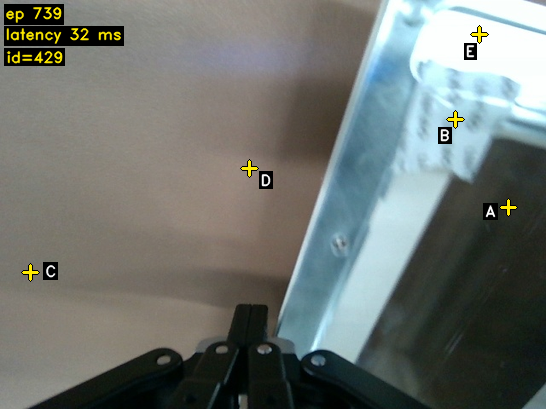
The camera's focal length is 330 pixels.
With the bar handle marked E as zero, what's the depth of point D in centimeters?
4.7 cm, approximately.
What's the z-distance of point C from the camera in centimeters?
About 16.9 cm from the camera.
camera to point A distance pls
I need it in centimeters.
About 14.7 cm.
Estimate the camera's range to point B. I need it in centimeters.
It's 11.4 cm away.
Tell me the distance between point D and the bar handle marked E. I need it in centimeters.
Around 9.3 cm, point to point.
